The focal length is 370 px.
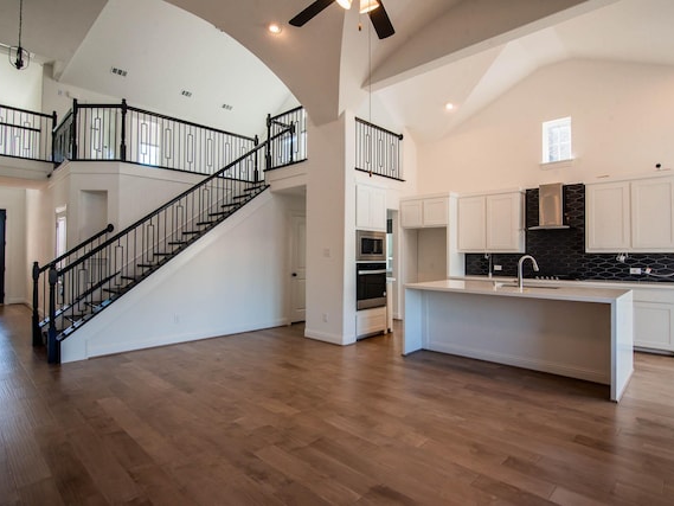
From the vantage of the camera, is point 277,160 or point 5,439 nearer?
point 5,439

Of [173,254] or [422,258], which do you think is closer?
[173,254]

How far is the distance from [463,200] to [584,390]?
3.95m

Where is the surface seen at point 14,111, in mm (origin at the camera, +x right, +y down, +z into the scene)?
(-7466, -3262, 8445)

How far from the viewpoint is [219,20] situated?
422cm

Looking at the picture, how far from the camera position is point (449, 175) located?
24.9ft

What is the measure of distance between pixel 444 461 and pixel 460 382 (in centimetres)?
164

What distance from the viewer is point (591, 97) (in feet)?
20.0

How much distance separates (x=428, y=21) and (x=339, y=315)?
3.98 meters

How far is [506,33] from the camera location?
12.5 ft

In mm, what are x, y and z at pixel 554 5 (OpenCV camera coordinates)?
(2013, -2288, 3478)

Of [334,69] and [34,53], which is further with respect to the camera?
[34,53]

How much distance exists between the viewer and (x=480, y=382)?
155 inches

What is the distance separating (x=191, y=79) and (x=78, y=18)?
2.40 metres

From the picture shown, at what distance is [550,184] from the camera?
20.3 ft

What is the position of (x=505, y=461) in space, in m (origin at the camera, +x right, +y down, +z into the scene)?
(1.07, 1.34, 2.40)

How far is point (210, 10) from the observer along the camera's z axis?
13.3 ft

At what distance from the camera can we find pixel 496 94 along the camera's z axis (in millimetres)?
6956

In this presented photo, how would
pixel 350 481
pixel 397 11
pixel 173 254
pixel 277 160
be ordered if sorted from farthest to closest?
pixel 277 160, pixel 173 254, pixel 397 11, pixel 350 481

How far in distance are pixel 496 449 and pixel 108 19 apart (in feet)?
31.2

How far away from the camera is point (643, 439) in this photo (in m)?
2.73

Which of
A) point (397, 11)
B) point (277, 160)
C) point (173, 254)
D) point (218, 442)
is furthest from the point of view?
point (277, 160)

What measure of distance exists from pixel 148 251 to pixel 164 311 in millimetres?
1834
